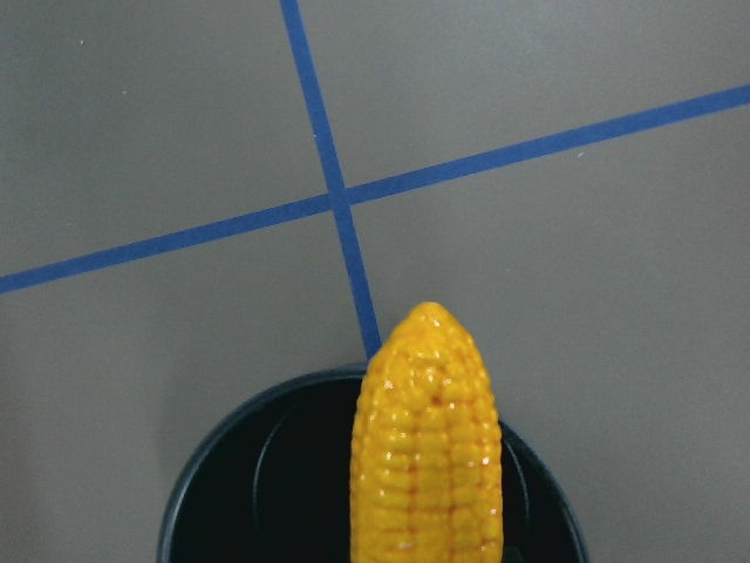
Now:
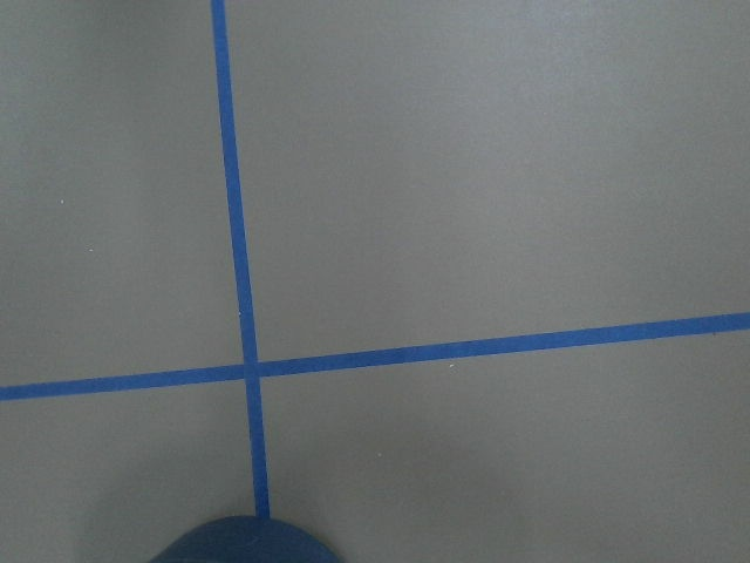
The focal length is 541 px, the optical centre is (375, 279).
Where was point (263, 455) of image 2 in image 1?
[366, 295]
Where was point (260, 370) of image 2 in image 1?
[348, 196]
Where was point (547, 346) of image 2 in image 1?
[693, 114]
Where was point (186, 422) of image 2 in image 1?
[269, 271]
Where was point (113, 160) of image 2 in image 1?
out of view
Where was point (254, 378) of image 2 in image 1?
[343, 206]
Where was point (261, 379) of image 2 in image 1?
[351, 206]
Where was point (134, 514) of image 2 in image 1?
[219, 387]
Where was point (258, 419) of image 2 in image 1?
[355, 253]
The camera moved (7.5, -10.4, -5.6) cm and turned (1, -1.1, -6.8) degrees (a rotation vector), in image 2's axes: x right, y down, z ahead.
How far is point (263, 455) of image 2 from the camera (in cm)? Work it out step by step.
In image 1: (366, 295)
Lens distortion: small
Without the rotation = (366, 295) rotated by (-1, 1.1, 6.8) degrees = (374, 304)
Parallax in y = 304 - 455 = -151 px
Pixels from centre = 304 - 279 = 25 px
Depth = (focal length * move down - pixels from centre * move ahead) / parallax = (541 * (-10.4) - 25 * (-5.6)) / (-151) = (-5626.4 - (-140)) / (-151) = -5486.4 / (-151) = 36.3 cm
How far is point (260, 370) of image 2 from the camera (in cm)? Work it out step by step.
In image 1: (348, 196)
Lens distortion: small
Without the rotation = (348, 196) rotated by (-1, 1.1, 6.8) degrees = (368, 204)
Parallax in y = 204 - 370 = -166 px
Pixels from centre = 204 - 279 = -75 px
Depth = (focal length * move down - pixels from centre * move ahead) / parallax = (541 * (-10.4) - (-75) * (-5.6)) / (-166) = (-5626.4 - 420) / (-166) = -6046.4 / (-166) = 36.4 cm
